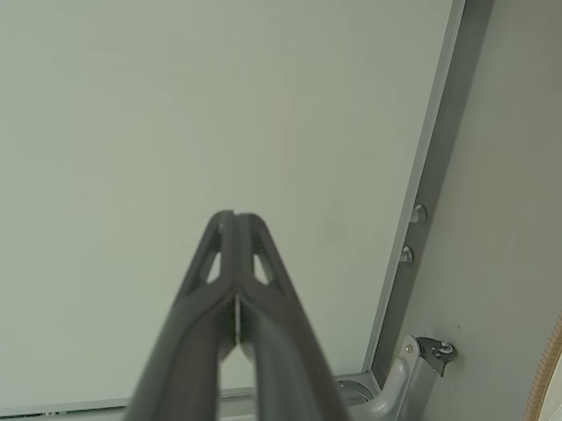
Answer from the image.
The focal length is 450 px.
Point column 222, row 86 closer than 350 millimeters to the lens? No.
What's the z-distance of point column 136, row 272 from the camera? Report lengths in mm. Roughly 750 millimeters.
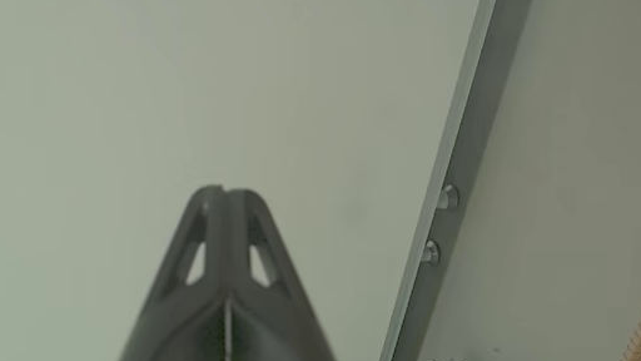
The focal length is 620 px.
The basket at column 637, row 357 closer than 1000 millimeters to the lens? Yes.
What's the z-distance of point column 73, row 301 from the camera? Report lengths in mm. Roughly 752 millimeters.
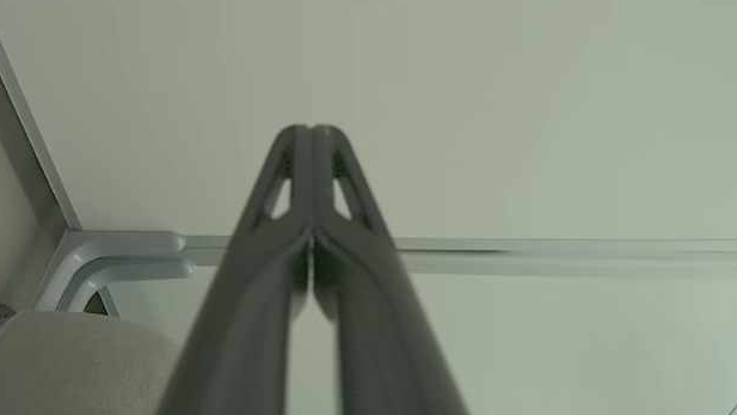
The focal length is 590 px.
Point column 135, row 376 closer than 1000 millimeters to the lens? Yes.
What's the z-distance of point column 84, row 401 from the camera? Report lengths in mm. Roughly 583 millimeters.
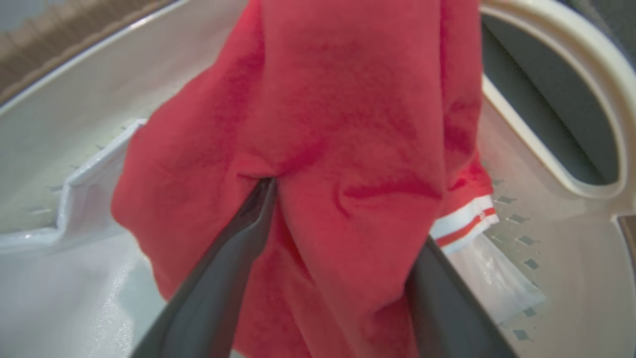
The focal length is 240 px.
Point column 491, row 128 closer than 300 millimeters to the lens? Yes.
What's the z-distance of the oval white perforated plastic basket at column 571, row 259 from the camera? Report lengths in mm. Roughly 115 millimeters.
